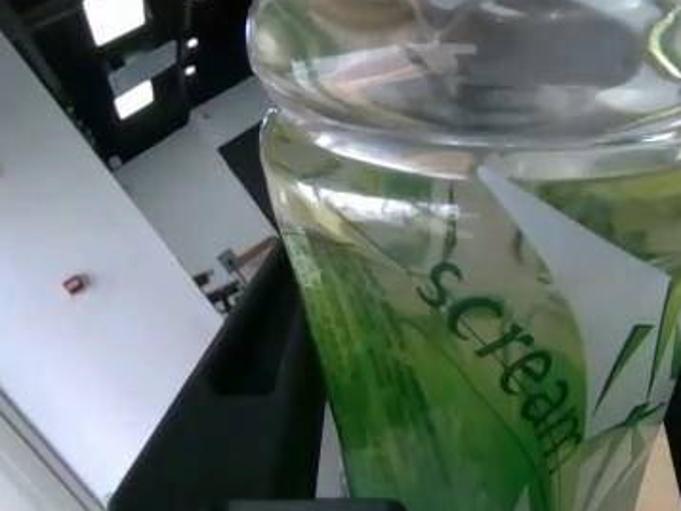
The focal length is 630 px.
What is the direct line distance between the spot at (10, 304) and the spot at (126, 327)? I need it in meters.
The spot at (126, 327) lies at a distance from the spot at (10, 304) of about 0.6m.

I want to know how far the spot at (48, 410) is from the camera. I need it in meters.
The photo places the spot at (48, 410) at a depth of 3.7m.

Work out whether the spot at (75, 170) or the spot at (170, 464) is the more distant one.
Seen from the camera, of the spot at (75, 170) and the spot at (170, 464) the further one is the spot at (75, 170).

